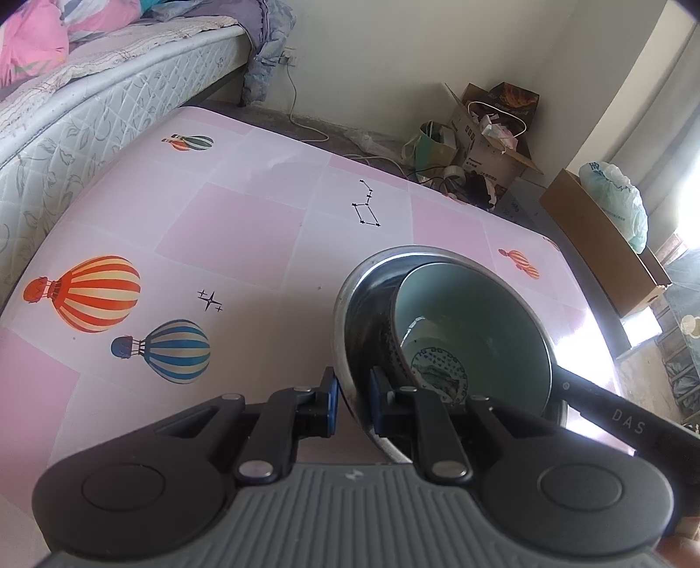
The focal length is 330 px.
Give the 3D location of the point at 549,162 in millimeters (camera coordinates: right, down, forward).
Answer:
(808, -555, 1082)

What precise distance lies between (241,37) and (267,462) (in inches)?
54.78

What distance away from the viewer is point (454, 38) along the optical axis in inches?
43.89

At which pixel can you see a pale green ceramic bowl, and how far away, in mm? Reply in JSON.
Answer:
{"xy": [473, 315], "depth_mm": 213}

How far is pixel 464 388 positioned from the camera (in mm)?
197

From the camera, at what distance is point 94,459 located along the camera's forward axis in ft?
0.165

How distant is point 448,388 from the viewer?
19.4 cm

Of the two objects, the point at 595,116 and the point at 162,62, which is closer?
the point at 162,62

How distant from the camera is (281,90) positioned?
1.362 m

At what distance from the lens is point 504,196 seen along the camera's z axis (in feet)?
2.808

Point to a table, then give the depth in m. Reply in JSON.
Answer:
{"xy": [245, 227], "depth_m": 0.250}

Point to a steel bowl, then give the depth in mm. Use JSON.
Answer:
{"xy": [345, 331], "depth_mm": 156}

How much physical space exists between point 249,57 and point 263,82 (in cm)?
14.8

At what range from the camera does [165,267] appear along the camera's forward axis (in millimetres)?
201

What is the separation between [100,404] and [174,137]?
28.5cm

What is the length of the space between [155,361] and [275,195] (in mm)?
186

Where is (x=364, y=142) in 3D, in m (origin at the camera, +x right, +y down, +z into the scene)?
(0.054, -0.749, 1.446)

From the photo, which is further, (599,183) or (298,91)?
(298,91)

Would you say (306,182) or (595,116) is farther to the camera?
(595,116)

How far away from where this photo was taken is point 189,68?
68.2cm
